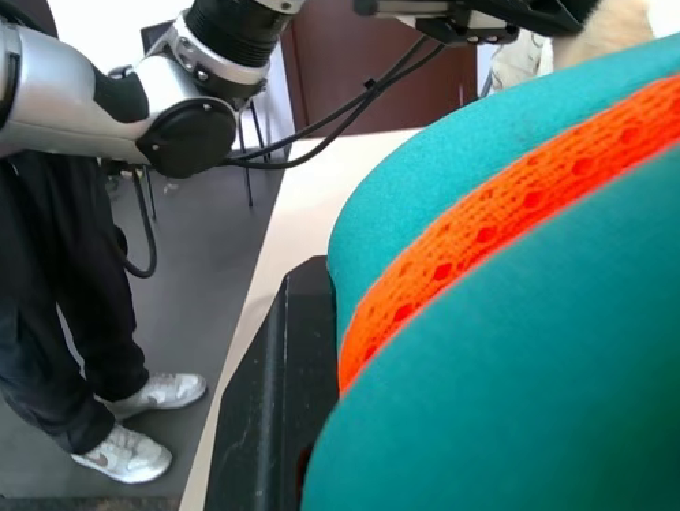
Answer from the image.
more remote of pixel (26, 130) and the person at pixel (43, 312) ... the person at pixel (43, 312)
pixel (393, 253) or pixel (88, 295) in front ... pixel (393, 253)
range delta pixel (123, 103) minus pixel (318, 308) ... 23 cm
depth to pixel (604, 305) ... 5 cm
